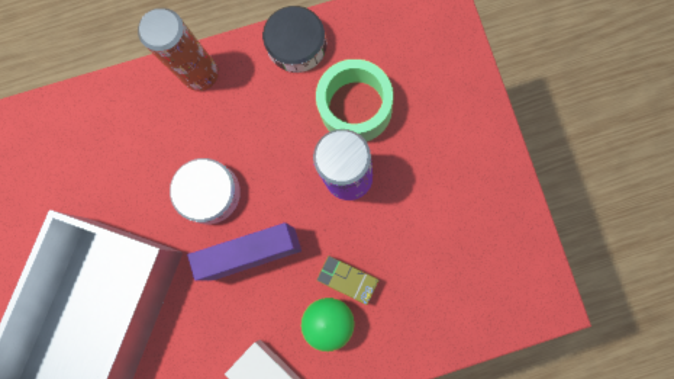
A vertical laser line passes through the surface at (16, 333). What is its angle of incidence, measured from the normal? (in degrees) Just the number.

90

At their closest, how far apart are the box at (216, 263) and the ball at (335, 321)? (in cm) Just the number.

6.9

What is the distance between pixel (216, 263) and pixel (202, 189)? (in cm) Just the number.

10.7

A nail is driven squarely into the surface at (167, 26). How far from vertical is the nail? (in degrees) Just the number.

0

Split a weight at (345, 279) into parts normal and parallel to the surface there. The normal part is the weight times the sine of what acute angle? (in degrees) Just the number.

90

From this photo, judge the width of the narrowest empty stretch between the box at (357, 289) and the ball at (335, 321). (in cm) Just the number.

1.0

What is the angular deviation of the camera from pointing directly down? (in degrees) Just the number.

11

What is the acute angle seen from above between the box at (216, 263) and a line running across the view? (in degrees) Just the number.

17

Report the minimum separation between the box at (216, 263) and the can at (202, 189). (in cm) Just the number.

3.8

